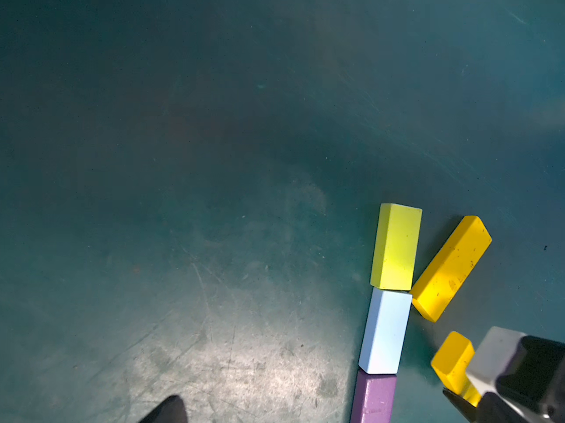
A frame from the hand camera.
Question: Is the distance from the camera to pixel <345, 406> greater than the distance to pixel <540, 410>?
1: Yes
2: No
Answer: 1

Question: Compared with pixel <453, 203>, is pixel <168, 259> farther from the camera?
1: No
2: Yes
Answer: 1

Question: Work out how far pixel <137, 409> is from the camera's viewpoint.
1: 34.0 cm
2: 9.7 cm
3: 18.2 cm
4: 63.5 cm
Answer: 3

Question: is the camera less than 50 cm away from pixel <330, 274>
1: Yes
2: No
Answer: 1

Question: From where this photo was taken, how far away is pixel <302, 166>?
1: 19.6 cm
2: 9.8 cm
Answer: 1

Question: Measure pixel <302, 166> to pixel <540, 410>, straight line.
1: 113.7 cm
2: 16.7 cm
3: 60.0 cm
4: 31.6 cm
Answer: 2

